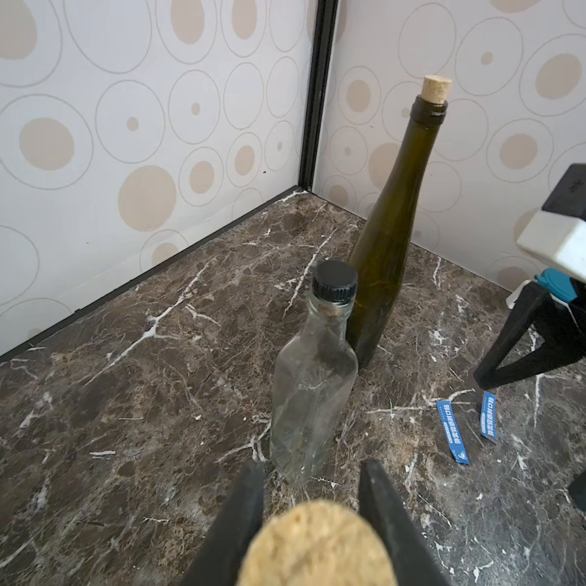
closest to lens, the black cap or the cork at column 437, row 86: the black cap
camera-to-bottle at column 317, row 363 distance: 23.9 cm
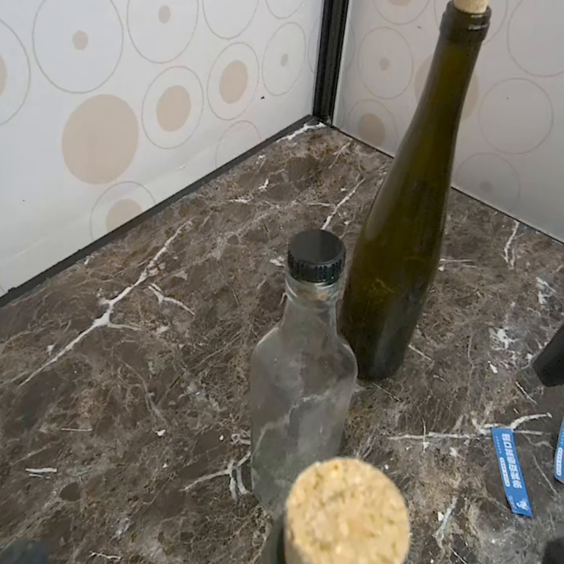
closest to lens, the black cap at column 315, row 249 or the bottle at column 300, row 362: the black cap
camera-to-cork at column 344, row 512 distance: 8.9 cm
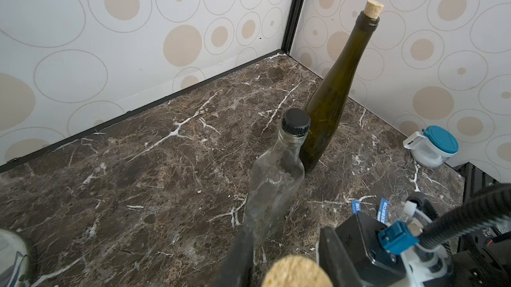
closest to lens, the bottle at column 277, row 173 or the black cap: the black cap
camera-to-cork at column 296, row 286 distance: 6.3 cm
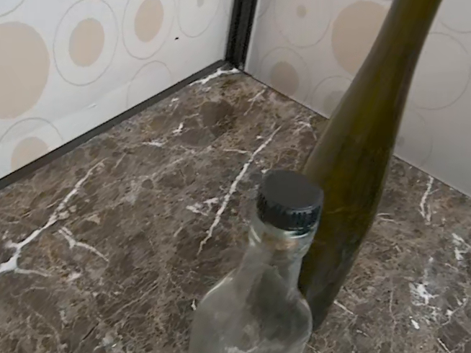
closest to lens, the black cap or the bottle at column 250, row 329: the black cap
